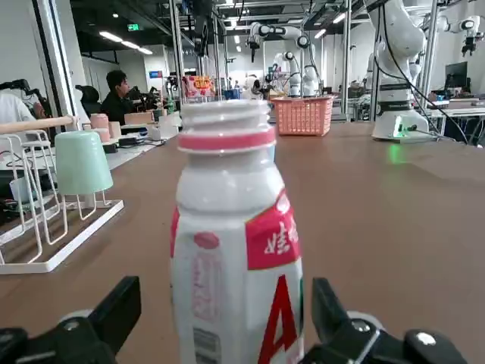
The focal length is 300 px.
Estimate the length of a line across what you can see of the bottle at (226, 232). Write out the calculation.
Physical size ≈ 5.3 cm
Endpoints: (170, 232), (297, 232)
Size in the image = 297 - 170 = 127 px
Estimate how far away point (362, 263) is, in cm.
35.0
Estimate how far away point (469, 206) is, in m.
0.49
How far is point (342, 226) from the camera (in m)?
0.45
